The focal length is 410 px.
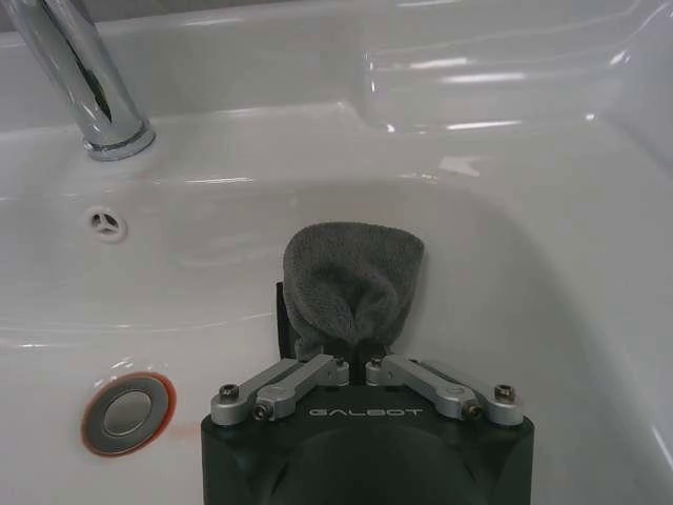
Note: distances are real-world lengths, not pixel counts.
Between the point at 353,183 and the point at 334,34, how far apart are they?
0.117 m

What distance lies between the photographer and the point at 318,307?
7.52 inches

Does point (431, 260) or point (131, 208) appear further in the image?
point (131, 208)

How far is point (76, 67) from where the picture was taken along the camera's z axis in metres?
0.256

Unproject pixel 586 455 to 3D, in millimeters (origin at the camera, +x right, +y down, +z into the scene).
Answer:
(89, 70, 142)

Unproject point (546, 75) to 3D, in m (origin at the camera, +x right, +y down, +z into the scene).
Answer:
(0.148, -0.124, 0.280)

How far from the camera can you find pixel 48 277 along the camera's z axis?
302mm

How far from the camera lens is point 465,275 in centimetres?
21.3

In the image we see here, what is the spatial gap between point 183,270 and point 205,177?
0.234 feet

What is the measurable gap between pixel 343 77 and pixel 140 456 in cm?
30.3

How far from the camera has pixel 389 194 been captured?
25.6 cm

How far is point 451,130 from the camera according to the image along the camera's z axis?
10.81 inches

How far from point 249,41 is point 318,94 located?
6.1 cm

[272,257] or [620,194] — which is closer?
[620,194]

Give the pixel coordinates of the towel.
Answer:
(352, 280)

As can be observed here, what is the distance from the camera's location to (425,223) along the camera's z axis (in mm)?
237

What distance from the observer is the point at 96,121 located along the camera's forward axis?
0.928ft

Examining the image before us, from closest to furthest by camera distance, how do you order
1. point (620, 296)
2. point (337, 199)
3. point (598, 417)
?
point (598, 417), point (620, 296), point (337, 199)
